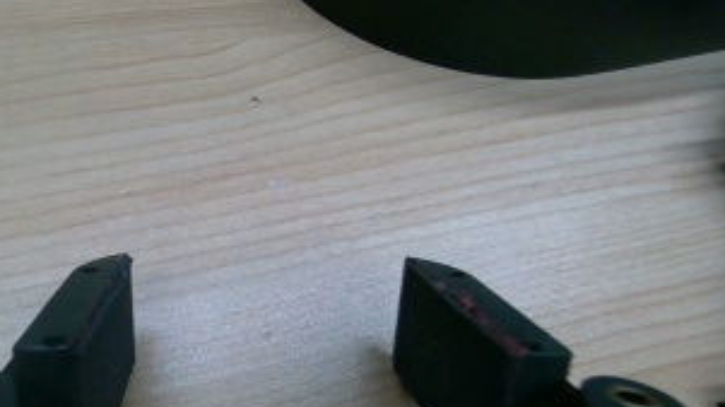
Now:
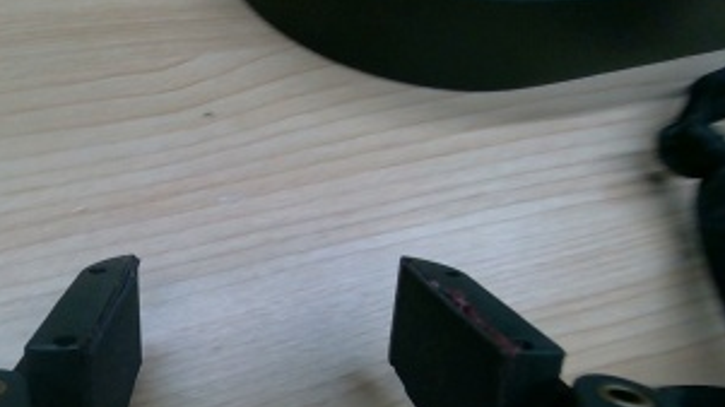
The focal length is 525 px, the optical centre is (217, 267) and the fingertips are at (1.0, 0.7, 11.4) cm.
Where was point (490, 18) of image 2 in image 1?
out of view
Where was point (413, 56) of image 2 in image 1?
[467, 41]
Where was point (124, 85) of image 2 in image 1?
[169, 69]
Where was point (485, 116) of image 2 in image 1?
[543, 103]
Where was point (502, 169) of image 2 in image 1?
[563, 157]
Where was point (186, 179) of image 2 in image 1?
[234, 163]
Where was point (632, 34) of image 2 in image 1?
[704, 17]
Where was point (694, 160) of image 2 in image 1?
out of view
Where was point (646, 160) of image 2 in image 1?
[719, 149]
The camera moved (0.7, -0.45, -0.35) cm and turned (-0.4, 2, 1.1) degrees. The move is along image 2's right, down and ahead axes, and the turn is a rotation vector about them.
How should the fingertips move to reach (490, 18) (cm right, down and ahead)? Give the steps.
In image 1: out of view, so can't triangulate
Estimated depth ~ 13.6 cm
Right of the camera ~ 7.2 cm
Down from the camera ~ -6.6 cm
Offset = (right, down, depth) - fingertips = (7.2, -6.6, 13.6) - (1.0, 0.7, 11.4) = (6.2, -7.3, 2.2) cm
Between the fingers? no
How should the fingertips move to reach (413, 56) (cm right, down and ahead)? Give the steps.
In image 1: (467, 41)
Lens distortion: small
With the camera's turn undone = (467, 41) rotated by (0.4, -2, -1.1) degrees = (441, 36)
Parallax in x = 441 - 413 = 28 px
Pixels from centre = 441 - 217 = 224 px
Depth = (focal length * move right - pixels from centre * move ahead) / parallax = (525 * 0.7 - 224 * (-0.35)) / 28 = (367.5 - (-78.4)) / 28 = 445.9 / 28 = 15.9 cm
Right of the camera = (x - centre x) * depth / focal length = (413 - 217) * 15.9 / 525 = 5.9 cm
Down from the camera = (y - centre y) * depth / focal length = (56 - 267) * 15.9 / 525 = -6.4 cm
Offset = (right, down, depth) - fingertips = (5.9, -6.4, 15.9) - (1.0, 0.7, 11.4) = (4.9, -7.1, 4.5) cm
Between the fingers? no
